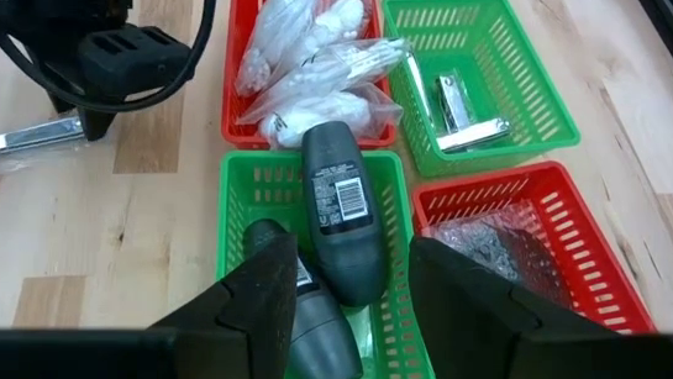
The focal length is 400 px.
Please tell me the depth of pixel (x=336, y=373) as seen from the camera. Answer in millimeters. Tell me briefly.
In camera coordinates, pixel (x=336, y=373) has a depth of 212 mm.
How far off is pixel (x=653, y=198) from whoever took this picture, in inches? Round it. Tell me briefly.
The z-distance from the camera to pixel (x=653, y=198) is 14 in.
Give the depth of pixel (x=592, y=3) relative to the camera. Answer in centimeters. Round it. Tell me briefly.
Pixel (x=592, y=3) is at a depth of 45 cm.
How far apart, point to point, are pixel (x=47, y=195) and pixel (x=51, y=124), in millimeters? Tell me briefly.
In the real scene, pixel (x=47, y=195) and pixel (x=51, y=124) are separated by 55 mm, point to point.
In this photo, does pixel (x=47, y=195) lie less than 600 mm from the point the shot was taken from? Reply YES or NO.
YES.
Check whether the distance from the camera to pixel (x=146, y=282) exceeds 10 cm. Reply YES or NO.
YES.
